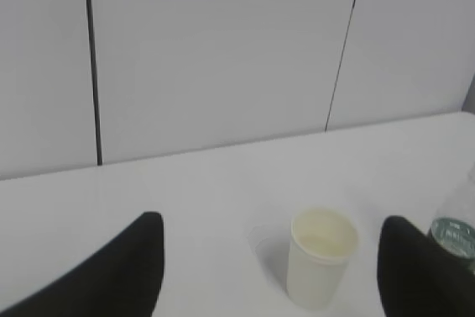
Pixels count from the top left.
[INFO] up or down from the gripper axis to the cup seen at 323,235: down
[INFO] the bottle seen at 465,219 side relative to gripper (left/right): right
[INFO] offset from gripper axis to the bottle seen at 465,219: right 20cm; down 18cm
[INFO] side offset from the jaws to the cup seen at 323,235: right 6cm
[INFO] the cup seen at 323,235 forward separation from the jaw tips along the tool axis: 29cm
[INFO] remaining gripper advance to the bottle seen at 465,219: 27cm
